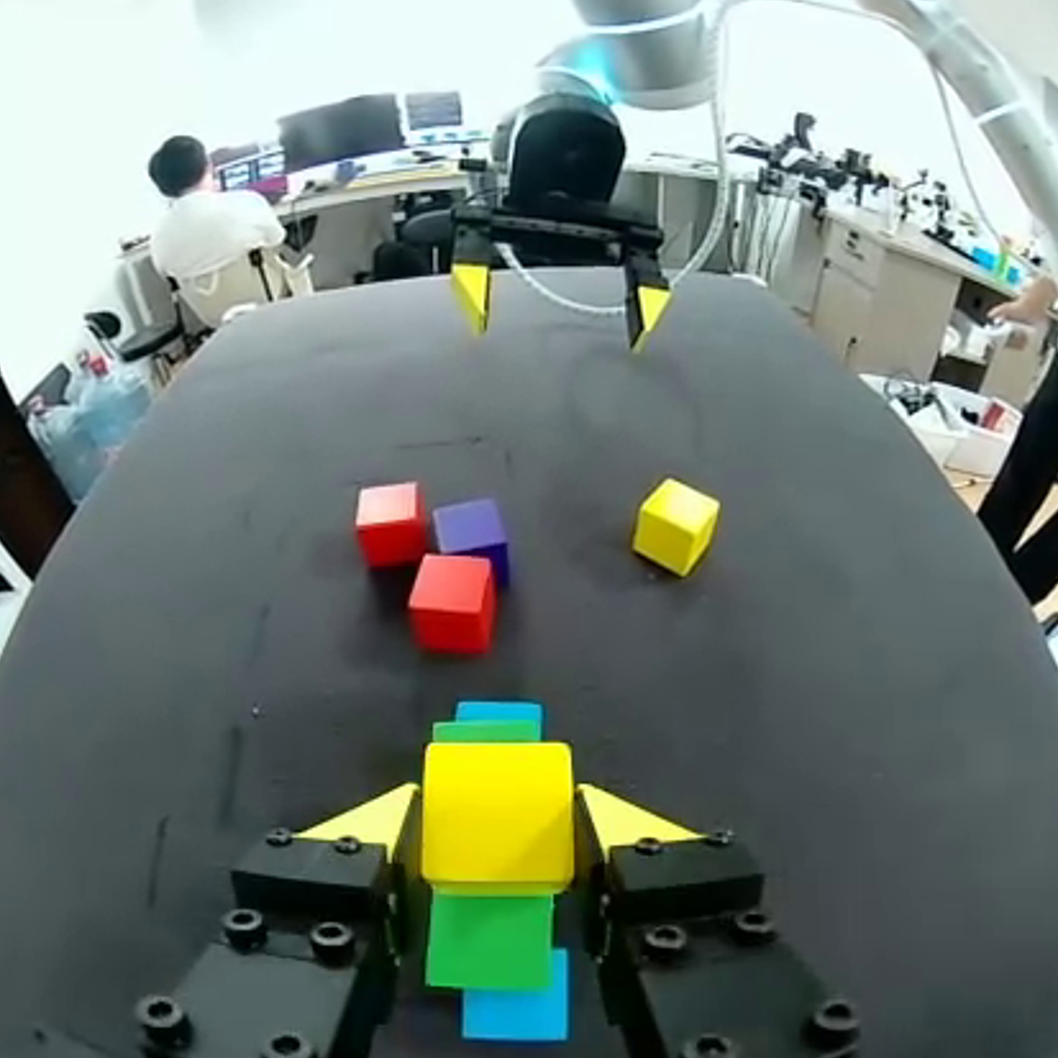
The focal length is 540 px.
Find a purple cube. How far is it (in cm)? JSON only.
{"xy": [467, 526], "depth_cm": 24.4}
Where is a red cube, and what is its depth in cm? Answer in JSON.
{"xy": [452, 603], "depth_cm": 21.7}
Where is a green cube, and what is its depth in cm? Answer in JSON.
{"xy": [490, 941], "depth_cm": 11.1}
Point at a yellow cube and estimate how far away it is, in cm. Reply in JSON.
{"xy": [498, 800], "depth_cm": 9.9}
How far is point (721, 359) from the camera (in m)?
0.407
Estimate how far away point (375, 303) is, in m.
0.526
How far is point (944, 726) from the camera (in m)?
0.189
